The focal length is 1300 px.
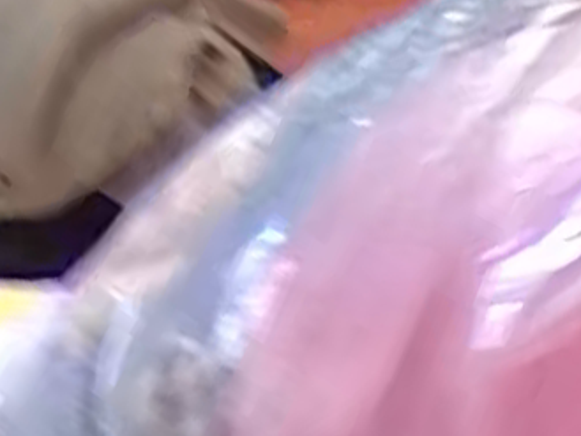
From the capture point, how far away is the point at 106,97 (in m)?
0.911

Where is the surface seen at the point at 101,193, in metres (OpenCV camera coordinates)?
(-0.128, -0.017, 0.904)

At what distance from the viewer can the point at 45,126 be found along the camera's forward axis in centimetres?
92.2

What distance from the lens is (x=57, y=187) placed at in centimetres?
91.6

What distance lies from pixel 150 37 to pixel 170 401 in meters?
0.677

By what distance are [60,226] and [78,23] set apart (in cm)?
14.5

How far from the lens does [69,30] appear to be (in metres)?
0.936

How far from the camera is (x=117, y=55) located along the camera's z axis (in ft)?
3.015

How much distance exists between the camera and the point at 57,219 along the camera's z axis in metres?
0.919

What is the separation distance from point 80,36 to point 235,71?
12.6 centimetres

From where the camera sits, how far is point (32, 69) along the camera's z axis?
93.3 centimetres

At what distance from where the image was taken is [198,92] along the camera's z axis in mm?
969

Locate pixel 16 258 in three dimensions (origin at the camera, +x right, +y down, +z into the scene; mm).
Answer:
(-195, 29, 953)

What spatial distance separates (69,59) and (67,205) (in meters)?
0.104

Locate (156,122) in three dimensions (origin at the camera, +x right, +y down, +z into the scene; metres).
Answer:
(-0.092, -0.066, 0.910)

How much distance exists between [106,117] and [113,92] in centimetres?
1.8

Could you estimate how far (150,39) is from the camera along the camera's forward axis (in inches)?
36.77
